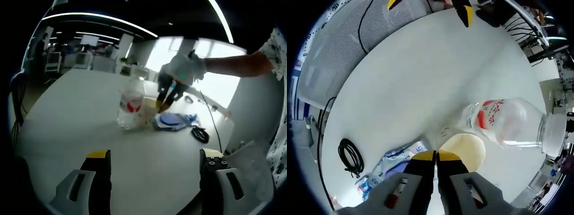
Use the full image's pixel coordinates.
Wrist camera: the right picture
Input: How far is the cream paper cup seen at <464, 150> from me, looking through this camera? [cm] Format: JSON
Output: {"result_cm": 10.0}
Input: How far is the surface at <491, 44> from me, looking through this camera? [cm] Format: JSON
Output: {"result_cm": 19.3}
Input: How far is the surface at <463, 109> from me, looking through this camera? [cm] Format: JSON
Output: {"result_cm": 18.9}
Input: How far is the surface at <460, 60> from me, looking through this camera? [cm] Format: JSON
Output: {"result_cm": 18.6}
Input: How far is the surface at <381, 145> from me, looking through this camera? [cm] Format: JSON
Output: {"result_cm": 17.6}
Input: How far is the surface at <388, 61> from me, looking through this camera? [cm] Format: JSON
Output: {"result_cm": 17.4}
